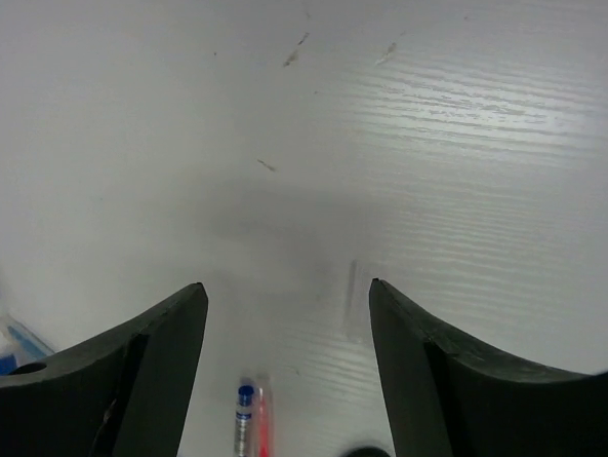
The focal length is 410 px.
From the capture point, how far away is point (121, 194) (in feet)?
0.691

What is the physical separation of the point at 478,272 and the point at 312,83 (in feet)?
0.384

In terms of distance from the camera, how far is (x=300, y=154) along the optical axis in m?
0.194

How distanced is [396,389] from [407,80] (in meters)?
0.134

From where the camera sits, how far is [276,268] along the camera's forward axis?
20.3 cm

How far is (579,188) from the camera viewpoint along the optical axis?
178mm

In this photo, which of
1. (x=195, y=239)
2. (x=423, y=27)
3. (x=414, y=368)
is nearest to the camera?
(x=414, y=368)

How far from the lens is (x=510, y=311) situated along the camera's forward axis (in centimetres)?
18.9

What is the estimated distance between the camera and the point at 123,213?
212 mm

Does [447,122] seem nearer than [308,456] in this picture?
Yes

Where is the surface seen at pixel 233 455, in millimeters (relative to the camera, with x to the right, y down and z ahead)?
(-40, 127, 222)

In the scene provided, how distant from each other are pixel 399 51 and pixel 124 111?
0.447 feet

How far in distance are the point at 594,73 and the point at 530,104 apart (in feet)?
0.088

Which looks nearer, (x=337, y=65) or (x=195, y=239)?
(x=337, y=65)

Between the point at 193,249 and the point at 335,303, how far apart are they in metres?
0.078

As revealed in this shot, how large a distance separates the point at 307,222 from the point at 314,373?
3.10 inches

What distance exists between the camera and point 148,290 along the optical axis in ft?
0.708

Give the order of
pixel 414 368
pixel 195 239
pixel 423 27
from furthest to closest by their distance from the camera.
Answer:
1. pixel 195 239
2. pixel 423 27
3. pixel 414 368

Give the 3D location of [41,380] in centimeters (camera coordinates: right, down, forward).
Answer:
(-4.1, 2.4, 6.2)

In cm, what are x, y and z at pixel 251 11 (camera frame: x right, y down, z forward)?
(-2.4, -10.0, 18.8)

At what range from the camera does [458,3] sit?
0.175m

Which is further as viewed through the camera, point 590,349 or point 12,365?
point 12,365

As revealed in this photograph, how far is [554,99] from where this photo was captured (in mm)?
174
